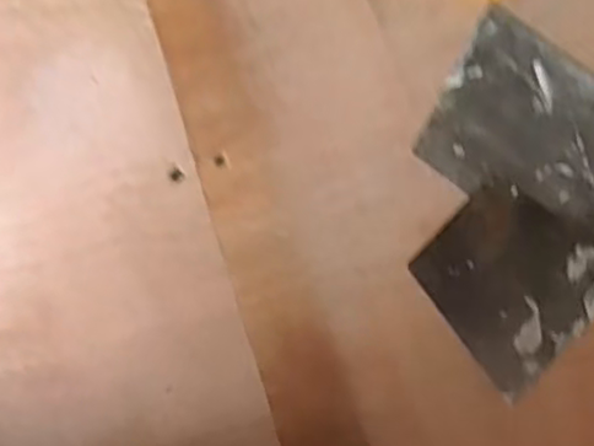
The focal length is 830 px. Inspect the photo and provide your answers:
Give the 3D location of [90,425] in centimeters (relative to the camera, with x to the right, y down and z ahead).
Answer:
(-12.2, 12.0, 49.7)

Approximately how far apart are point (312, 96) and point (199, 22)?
3.27 inches

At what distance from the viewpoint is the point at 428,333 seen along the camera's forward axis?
0.480m

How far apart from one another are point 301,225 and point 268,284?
1.57 inches

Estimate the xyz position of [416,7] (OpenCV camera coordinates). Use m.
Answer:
(0.071, -0.128, 0.496)

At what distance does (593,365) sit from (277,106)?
238 mm

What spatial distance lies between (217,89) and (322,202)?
94 mm

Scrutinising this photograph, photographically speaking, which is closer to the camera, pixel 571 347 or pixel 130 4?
pixel 571 347

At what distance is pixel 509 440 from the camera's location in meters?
0.468

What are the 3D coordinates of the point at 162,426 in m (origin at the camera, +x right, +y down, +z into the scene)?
(-0.079, 0.120, 0.494)

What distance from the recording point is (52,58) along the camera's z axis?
0.526m

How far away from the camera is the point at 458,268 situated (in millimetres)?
479

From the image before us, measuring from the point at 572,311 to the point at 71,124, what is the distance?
12.57 inches

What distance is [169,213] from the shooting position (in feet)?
1.665

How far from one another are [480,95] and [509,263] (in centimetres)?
10.0

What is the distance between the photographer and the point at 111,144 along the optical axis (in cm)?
51.5

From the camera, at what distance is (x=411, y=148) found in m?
0.489

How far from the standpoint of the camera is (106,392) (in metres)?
0.500

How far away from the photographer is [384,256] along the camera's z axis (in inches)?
19.16
